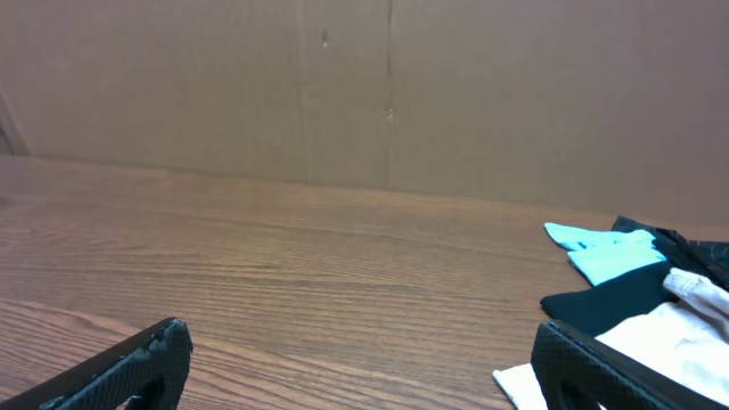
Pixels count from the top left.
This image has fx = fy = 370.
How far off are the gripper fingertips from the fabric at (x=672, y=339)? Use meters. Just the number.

0.346

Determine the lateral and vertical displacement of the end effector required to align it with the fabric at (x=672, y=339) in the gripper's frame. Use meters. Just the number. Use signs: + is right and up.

(0.260, -0.161)

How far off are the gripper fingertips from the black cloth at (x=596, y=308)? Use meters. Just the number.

0.354

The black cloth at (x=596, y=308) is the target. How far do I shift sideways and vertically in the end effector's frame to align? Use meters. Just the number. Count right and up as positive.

(0.227, -0.170)

